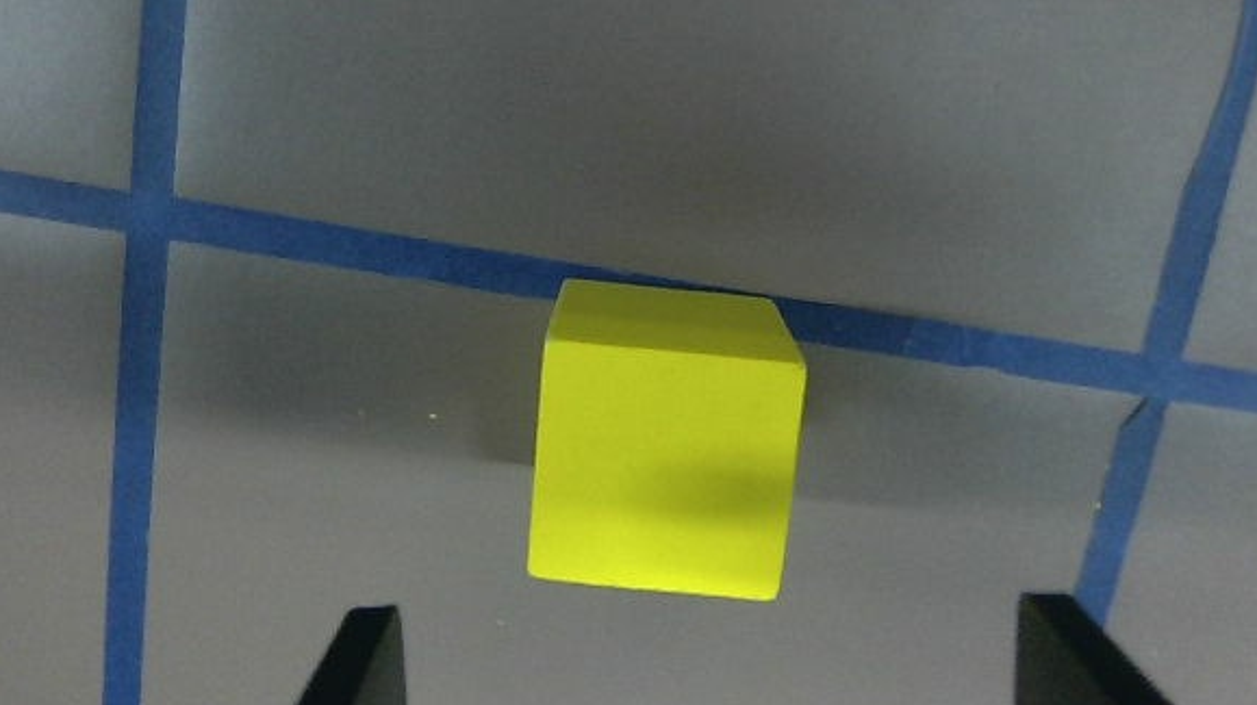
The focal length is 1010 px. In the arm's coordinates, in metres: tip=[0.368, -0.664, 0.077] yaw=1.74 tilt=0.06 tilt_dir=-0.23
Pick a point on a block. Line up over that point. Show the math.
Block: at (667, 441)
Going straight down, the gripper lands at: (696, 550)
Offset right in the picture ≈ -0.006 m
Offset up in the picture ≈ 0.020 m
Picture right, in the arm's axes = (cos(yaw), sin(yaw)) = (cos(1.74), sin(1.74)) = (-0.168, 0.986)
Picture up, in the arm's axes = (-sin(yaw), cos(yaw)) = (-0.986, -0.168)
Move = offset right × picture right + offset up × picture up = -0.006 × (-0.168, 0.986) + 0.020 × (-0.986, -0.168) = (-0.019, -0.009) m
Target = tip + move = (0.368, -0.664) + (-0.019, -0.009) = (0.349, -0.673) m
Length of the move = √((-0.019)² + (-0.009)²) = 0.021 m
Lined up before the move (within 0.02 m)? 0.021 ≥ 0.02, so no
